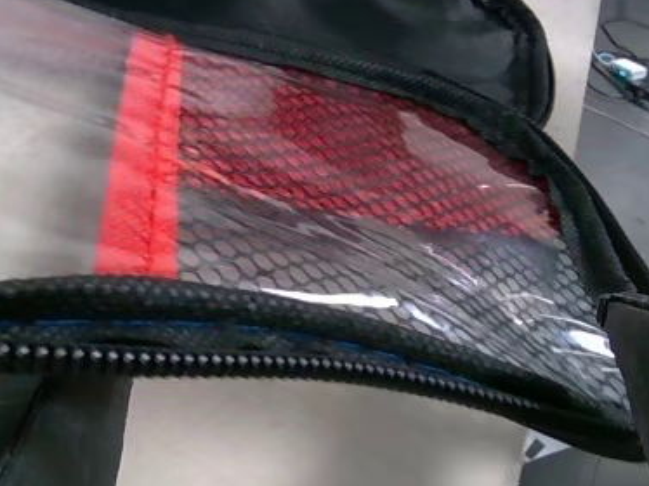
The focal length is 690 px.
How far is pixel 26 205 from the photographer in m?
0.141

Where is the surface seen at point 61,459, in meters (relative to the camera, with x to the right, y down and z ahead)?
(-0.027, 0.023, 0.070)

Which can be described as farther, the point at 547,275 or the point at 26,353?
the point at 547,275

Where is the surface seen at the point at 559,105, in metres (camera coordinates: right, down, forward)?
(0.076, -0.045, 0.224)

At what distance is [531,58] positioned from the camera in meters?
0.235

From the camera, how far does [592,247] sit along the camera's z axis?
14.7cm

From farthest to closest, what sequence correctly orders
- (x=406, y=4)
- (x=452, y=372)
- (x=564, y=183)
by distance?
(x=406, y=4), (x=564, y=183), (x=452, y=372)

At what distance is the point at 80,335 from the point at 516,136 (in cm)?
13.7

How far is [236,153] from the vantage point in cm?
14.6

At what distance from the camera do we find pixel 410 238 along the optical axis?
0.138 metres

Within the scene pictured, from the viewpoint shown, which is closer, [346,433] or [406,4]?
[346,433]

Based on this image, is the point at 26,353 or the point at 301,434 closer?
the point at 26,353

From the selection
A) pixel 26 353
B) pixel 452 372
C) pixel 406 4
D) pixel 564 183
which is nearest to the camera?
pixel 26 353

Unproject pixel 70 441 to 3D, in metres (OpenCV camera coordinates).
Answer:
(-0.027, 0.021, 0.072)

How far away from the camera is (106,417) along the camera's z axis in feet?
0.264

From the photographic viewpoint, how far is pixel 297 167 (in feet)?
0.478

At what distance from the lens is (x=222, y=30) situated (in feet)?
0.643

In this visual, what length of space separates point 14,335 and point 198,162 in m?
0.079

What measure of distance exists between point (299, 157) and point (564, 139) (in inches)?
3.97

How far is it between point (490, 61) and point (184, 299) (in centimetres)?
18.3

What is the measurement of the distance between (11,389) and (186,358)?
18 millimetres

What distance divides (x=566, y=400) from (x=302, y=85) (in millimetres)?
105

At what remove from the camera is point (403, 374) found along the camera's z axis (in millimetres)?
101
